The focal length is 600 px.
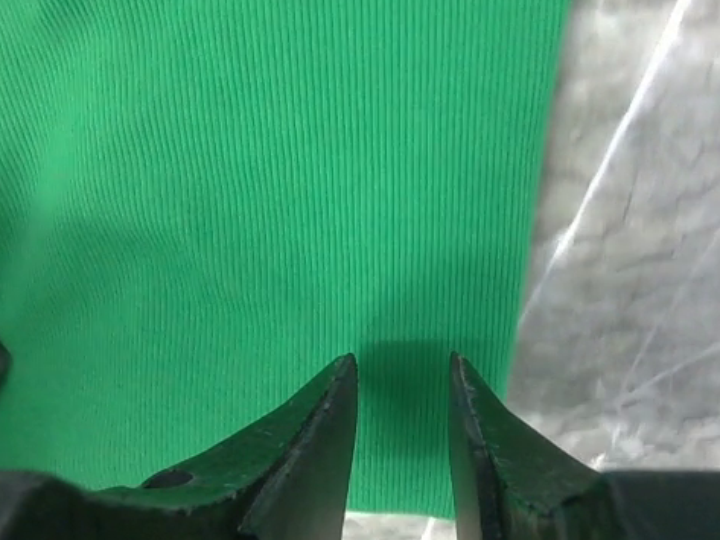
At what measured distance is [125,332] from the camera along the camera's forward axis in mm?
180

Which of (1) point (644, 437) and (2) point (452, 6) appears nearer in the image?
(2) point (452, 6)

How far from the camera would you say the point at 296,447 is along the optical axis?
0.090m

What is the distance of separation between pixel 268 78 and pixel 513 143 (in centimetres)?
6.3

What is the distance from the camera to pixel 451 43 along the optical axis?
144 mm

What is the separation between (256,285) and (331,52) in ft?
0.210

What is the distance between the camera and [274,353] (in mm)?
174

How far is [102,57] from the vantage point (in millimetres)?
159

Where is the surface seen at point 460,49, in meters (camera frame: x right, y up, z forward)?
(0.024, 0.053, 0.144)

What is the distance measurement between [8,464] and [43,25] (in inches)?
5.30

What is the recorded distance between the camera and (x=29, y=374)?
19.1 cm

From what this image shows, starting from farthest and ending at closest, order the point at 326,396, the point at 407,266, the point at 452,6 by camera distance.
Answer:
the point at 407,266 > the point at 452,6 > the point at 326,396

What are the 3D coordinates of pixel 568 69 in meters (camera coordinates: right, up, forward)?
(0.051, 0.050, 0.145)

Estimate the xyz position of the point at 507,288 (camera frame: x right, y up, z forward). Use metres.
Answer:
(0.040, -0.005, 0.160)

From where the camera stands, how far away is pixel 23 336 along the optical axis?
18.8 centimetres

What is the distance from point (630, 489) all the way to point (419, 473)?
15.7 cm

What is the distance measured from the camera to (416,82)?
0.148 metres

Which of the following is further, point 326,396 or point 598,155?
point 598,155

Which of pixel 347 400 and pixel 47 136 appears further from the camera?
pixel 47 136

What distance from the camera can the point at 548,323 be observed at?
0.531 ft

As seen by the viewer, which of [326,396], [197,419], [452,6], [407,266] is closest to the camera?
[326,396]

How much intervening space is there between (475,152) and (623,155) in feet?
0.123

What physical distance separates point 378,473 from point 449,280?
0.217 ft
